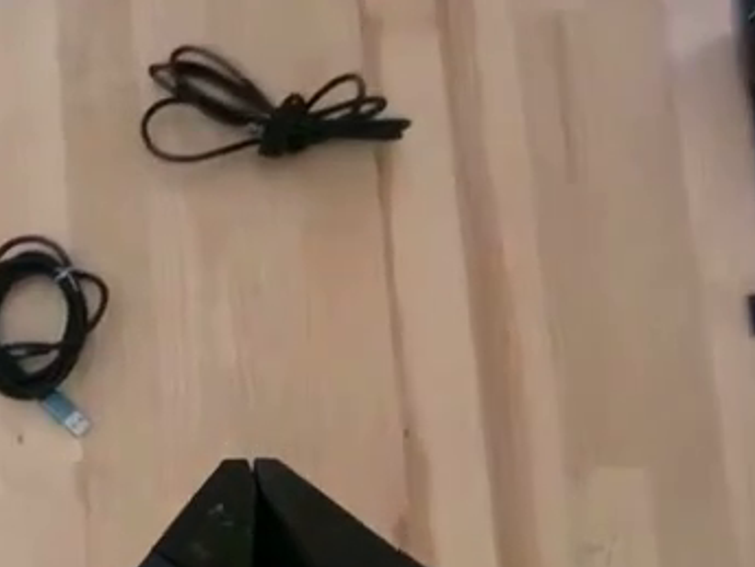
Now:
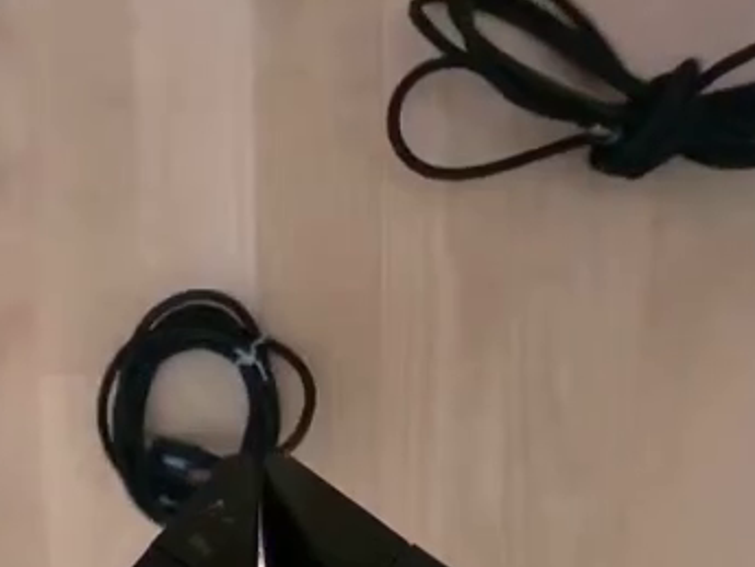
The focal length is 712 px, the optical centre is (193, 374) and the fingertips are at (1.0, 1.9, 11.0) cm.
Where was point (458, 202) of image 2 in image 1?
[190, 187]
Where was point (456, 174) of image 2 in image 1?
[183, 159]
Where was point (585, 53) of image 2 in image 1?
[247, 95]
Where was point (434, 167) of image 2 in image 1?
[170, 155]
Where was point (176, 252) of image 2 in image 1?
[15, 217]
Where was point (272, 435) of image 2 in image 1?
[83, 320]
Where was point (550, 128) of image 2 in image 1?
[234, 135]
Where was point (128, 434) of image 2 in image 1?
out of view
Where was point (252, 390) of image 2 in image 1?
[68, 295]
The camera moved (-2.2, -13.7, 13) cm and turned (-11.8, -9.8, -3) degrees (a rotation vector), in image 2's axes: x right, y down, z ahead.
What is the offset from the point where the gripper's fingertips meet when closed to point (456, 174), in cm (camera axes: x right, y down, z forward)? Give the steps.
In image 1: (183, 159)
Lens distortion: small
Without the rotation = (183, 159) rotated by (11.8, 9.8, 3) degrees = (328, -16)
Parallax in y = -16 - 174 = -190 px
Pixels from centre = -16 - 374 = -390 px
Depth = (focal length * move down - pixels from centre * move ahead) / parallax = (712 * (-13.7) - (-390) * 13) / (-190) = (-9754.4 - (-5070)) / (-190) = -4684.4 / (-190) = 24.7 cm
Right of the camera = (x - centre x) * depth / focal length = (456 - 193) * 24.7 / 712 = 9.1 cm
Down from the camera = (y - centre y) * depth / focal length = (174 - 374) * 24.7 / 712 = -6.9 cm
Offset = (right, down, depth) - fingertips = (9.1, -6.9, 24.7) - (1.0, 1.9, 11.0) = (8.1, -8.8, 13.7) cm
If I closed now, would that point be between the fingertips? no
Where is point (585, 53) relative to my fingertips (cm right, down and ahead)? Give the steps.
In image 1: (247, 95)
Lens distortion: small
Without the rotation = (247, 95) rotated by (11.8, 9.8, 3) degrees = (408, -98)
Parallax in x = 408 - 585 = -177 px
Pixels from centre = 408 - 193 = 215 px
Depth = (focal length * move right - pixels from centre * move ahead) / parallax = (712 * (-2.2) - 215 * 13) / (-177) = (-1566.4 - 2795) / (-177) = -4361.4 / (-177) = 24.6 cm
Right of the camera: about 13.7 cm
Down from the camera: about -11.3 cm
Offset = (right, down, depth) - fingertips = (13.7, -11.3, 24.6) - (1.0, 1.9, 11.0) = (12.7, -13.2, 13.6) cm
If I closed now, would that point be between the fingertips? no
